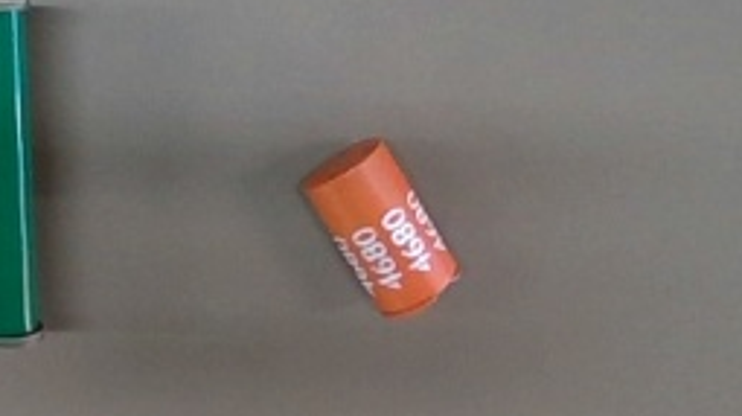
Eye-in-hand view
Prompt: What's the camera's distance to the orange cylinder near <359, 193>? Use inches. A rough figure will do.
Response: I'd estimate 21 in.

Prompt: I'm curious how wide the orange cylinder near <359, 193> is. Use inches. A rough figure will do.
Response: Somewhere near 2 in.

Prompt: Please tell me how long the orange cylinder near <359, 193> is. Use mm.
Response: It's 85 mm long.

